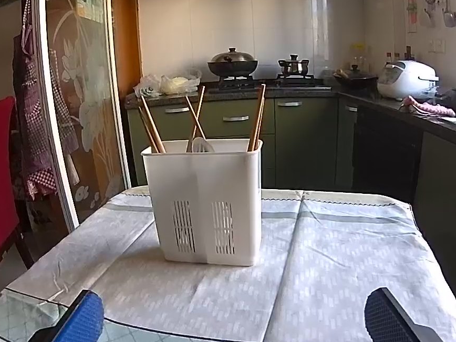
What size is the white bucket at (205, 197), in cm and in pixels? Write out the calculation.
Physical size: about 13.8 cm
Edges: (152, 201), (260, 202)
Size in the image = sqrt((260 - 152)^2 + (202 - 201)^2) = 108 px
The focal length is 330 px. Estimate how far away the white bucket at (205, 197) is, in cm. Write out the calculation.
Distance from the camera = focal length * physical size / size in the image = 330 * 13.8 / 108 = 42.2 cm
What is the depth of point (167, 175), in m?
0.386
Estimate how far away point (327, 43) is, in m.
2.148
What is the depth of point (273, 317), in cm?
33.6
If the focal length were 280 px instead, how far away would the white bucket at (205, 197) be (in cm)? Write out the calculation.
Distance from the camera = focal length * physical size / size in the image = 280 * 13.8 / 108 = 35.8 cm
